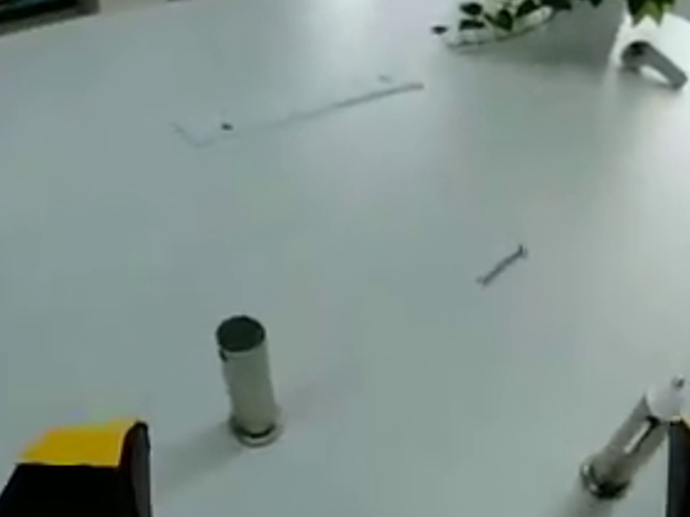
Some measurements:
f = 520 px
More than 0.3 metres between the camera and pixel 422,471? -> No.
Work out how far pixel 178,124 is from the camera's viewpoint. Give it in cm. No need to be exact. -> About 47 centimetres.
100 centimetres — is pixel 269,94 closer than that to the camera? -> Yes.
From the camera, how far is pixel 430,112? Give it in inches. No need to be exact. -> About 21 inches.
